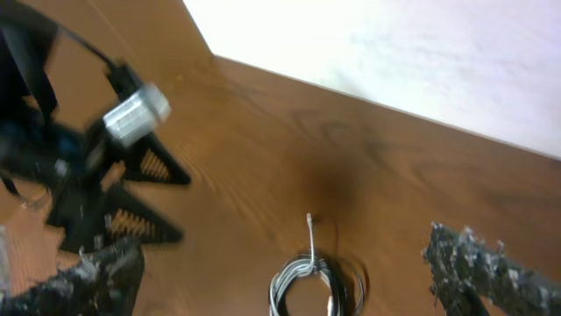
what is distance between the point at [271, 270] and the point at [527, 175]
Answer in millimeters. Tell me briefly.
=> Roughly 401 mm.
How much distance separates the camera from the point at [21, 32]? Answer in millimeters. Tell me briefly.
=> Looks like 193 mm.
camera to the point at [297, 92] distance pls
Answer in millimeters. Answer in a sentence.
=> The depth is 699 mm.
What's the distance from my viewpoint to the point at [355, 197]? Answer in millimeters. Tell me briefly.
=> 473 mm from the camera.
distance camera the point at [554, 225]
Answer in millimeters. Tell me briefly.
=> Looks like 358 mm.
